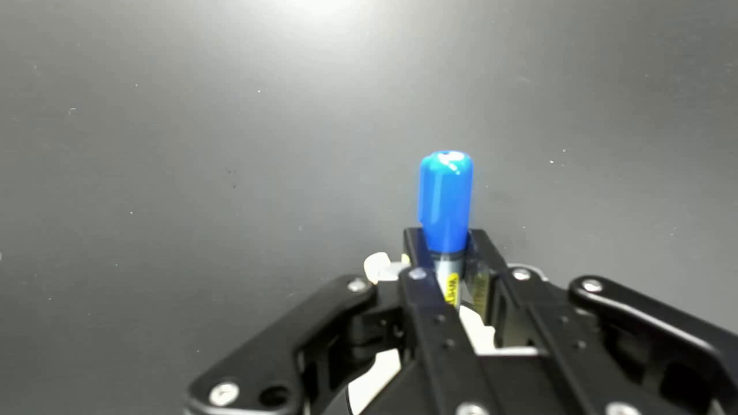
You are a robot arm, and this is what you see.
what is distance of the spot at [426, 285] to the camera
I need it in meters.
The camera is 0.122m from the spot at [426, 285].
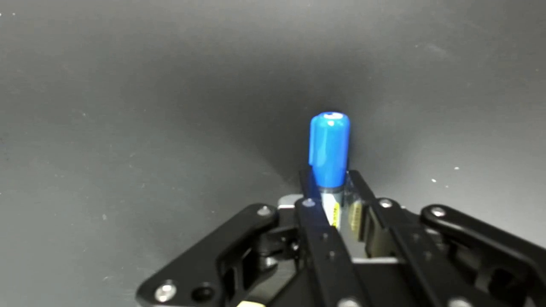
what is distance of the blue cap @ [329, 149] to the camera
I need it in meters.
The camera is 0.158m from the blue cap @ [329, 149].
